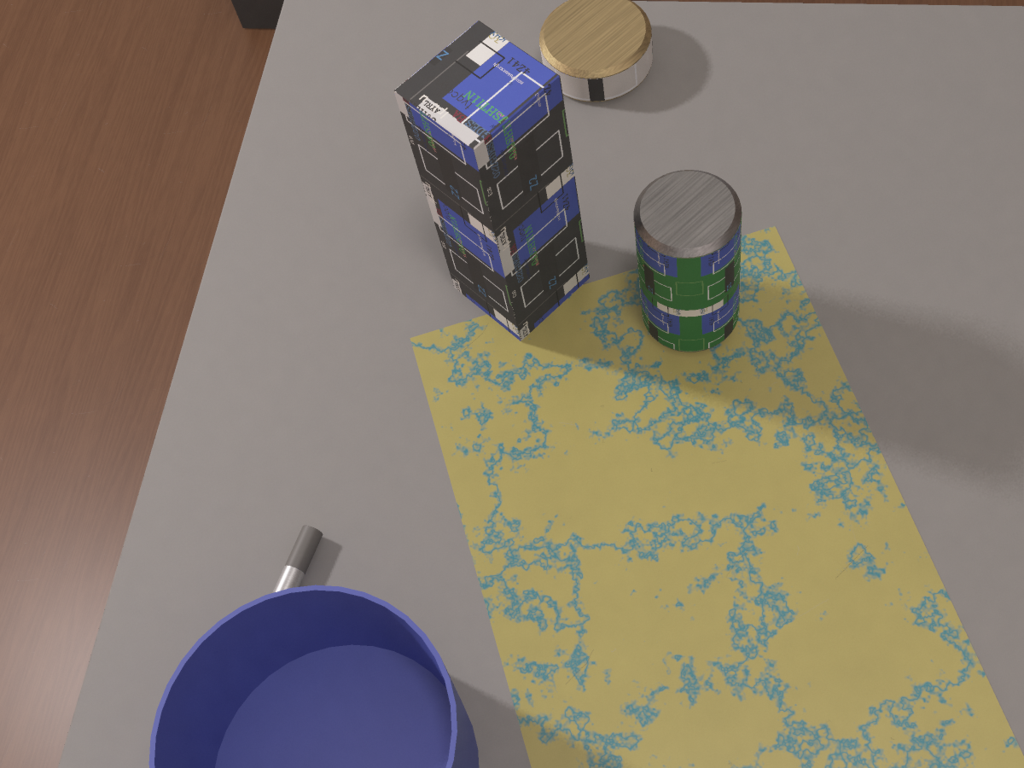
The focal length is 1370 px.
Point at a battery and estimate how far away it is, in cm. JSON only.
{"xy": [299, 559], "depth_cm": 87.9}
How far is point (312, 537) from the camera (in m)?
0.89
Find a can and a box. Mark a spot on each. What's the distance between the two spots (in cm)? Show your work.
Can: pixel (597, 48), depth ≈ 102.5 cm
Box: pixel (497, 176), depth ≈ 80.1 cm
Difference across the image ≈ 14.8 cm
Depth difference = 102.5 - 80.1 = 22.4 cm
Distance = √(difference across the image² + depth difference²) = √(14.8² + 22.4²) = 26.8 cm
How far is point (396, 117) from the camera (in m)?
1.06
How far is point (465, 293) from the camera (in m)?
0.97
